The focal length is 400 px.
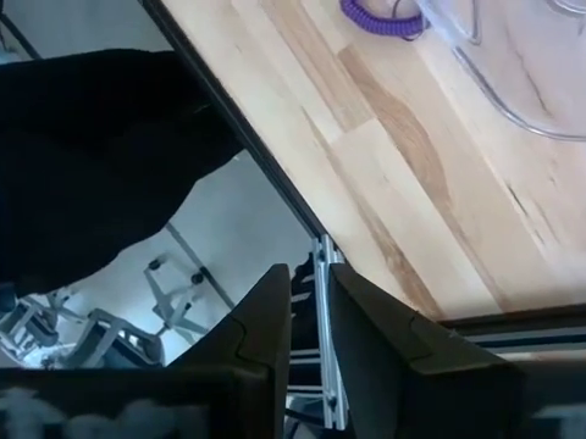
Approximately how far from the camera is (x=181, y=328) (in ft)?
7.594

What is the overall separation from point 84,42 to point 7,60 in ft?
2.123

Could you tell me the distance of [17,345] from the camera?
259.2 centimetres

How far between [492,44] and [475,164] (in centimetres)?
6.9

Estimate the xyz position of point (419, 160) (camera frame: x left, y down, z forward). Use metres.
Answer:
(-0.082, -0.039, 0.263)

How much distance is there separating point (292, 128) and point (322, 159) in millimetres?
33

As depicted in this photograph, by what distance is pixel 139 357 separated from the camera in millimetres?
1899

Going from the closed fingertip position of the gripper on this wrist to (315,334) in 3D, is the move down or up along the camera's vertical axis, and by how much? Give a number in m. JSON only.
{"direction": "down", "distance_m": 0.105}

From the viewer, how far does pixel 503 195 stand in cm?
24.8

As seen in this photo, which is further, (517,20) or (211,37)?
(211,37)

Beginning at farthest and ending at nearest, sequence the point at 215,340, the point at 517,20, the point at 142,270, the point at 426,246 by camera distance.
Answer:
the point at 142,270, the point at 426,246, the point at 517,20, the point at 215,340

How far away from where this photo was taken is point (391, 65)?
0.240m

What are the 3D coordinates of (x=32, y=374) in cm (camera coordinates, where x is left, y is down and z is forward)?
(2.3, 1.4, 3.4)

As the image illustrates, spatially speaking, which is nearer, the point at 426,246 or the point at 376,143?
the point at 376,143

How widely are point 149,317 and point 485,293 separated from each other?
271.9 centimetres

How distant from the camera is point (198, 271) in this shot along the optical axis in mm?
2175

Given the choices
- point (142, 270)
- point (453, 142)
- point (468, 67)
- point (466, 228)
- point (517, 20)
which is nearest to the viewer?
point (517, 20)

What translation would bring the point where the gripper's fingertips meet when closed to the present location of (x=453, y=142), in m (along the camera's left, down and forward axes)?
(-0.091, -0.065, 0.136)

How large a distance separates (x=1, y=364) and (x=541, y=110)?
327.0 centimetres

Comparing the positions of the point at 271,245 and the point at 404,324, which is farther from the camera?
the point at 271,245

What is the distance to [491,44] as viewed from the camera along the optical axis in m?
0.208

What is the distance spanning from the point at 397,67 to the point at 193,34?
0.526 feet

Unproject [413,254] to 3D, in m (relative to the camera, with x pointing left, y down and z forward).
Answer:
(-0.091, 0.026, 0.307)

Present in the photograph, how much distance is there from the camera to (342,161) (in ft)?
0.967

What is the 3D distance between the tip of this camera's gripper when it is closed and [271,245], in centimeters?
163.4

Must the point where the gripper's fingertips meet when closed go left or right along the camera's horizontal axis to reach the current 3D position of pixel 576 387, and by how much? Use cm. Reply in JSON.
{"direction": "right", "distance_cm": 2.0}

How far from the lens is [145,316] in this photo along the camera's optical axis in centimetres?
274.9
